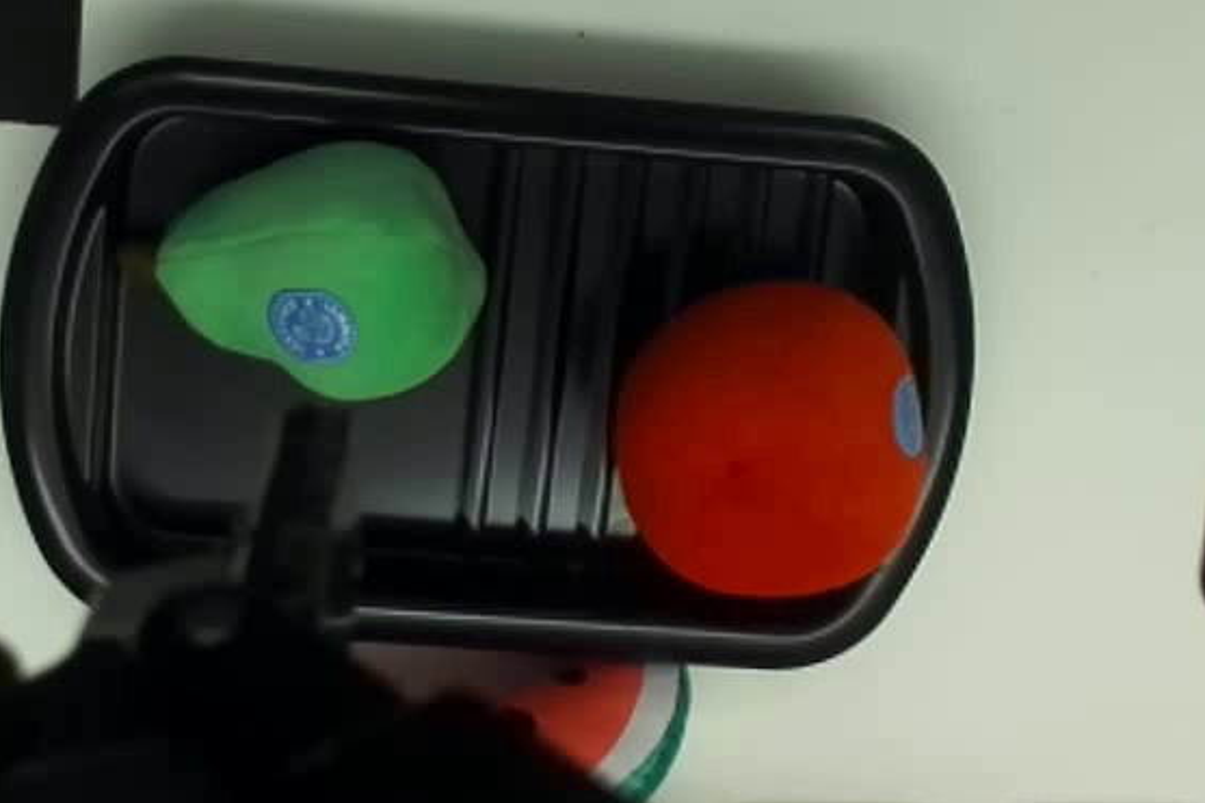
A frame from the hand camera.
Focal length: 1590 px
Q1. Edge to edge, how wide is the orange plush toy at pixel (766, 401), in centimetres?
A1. 7.5 cm

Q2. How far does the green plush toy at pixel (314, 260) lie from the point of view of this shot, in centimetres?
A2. 38.2 cm

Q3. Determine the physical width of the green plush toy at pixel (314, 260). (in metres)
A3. 0.072 m

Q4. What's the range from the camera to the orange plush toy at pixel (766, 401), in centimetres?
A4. 37.9 cm

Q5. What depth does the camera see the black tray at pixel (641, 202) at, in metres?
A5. 0.439 m

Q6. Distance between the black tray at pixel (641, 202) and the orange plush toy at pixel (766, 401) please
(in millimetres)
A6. 82 mm

